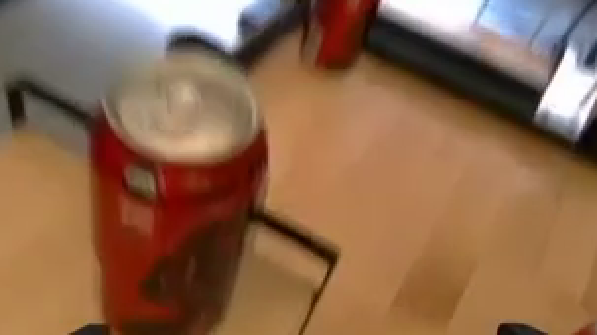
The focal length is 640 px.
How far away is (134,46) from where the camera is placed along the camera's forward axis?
2.127 meters

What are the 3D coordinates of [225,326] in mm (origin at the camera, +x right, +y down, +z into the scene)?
(-36, 77, 301)

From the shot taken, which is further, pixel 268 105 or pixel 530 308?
pixel 268 105

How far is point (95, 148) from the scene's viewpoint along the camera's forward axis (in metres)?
0.220

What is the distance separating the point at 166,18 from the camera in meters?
2.276

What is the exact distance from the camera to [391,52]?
0.759m

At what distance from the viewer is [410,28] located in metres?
0.798

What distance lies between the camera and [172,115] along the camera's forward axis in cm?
21.8

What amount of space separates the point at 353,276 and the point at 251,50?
289 mm

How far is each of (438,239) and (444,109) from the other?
19.1 cm

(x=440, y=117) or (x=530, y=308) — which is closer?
(x=530, y=308)

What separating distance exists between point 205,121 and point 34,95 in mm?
170

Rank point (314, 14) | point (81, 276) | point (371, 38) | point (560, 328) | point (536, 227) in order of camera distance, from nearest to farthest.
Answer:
1. point (81, 276)
2. point (560, 328)
3. point (536, 227)
4. point (314, 14)
5. point (371, 38)

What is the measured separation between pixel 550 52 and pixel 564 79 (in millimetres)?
73

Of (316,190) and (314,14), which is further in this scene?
(314,14)

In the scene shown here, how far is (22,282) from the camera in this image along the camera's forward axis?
290 mm

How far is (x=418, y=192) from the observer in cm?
62.1

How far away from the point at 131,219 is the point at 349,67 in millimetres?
543

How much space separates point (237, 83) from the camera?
234 mm

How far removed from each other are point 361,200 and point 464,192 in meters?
0.108

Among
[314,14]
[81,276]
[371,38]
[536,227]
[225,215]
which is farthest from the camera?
[371,38]

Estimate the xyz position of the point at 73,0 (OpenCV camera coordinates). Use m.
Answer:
(-0.789, -0.578, 2.233)

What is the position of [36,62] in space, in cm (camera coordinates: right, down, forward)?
(-82.0, -32.8, 196.3)
